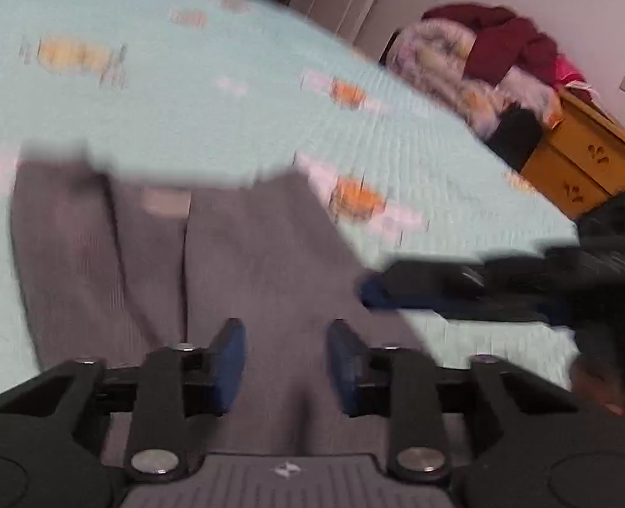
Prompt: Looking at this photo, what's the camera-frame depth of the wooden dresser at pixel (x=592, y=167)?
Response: The camera is 119.3 centimetres from the wooden dresser at pixel (x=592, y=167).

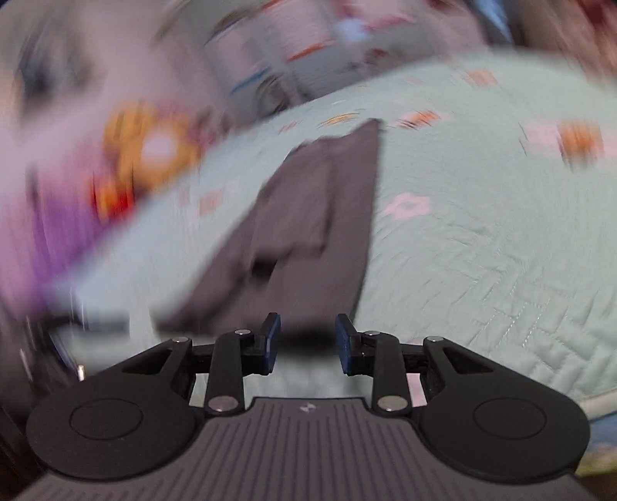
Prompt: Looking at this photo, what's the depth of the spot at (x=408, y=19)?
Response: The camera is 159.4 centimetres from the spot at (x=408, y=19).

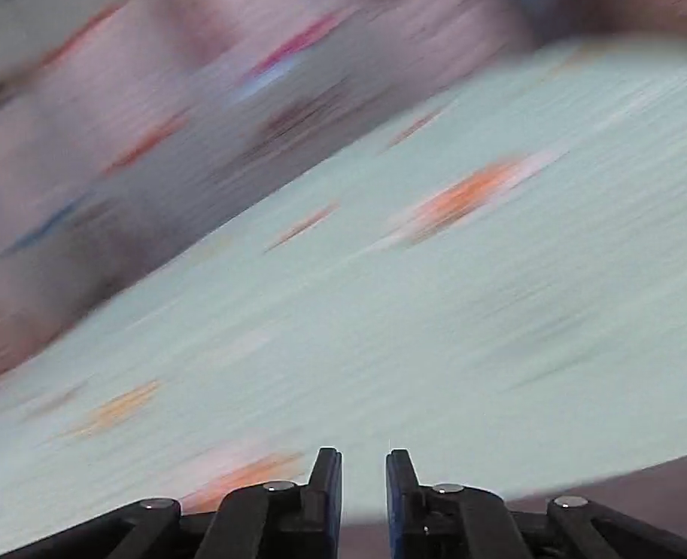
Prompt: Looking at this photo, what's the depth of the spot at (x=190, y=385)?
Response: The camera is 53.4 centimetres from the spot at (x=190, y=385).

